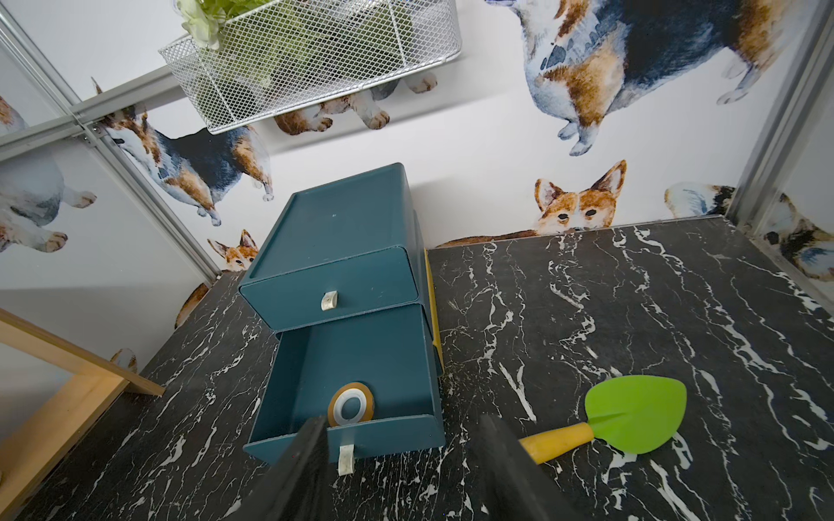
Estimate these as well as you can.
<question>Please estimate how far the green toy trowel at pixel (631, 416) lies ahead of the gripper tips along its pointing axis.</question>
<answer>15.5cm or so.</answer>
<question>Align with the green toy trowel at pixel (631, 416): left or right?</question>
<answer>Looks like right.</answer>
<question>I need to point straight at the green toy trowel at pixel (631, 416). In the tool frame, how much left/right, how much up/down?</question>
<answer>It's 24.6cm to the right and 19.2cm down.</answer>
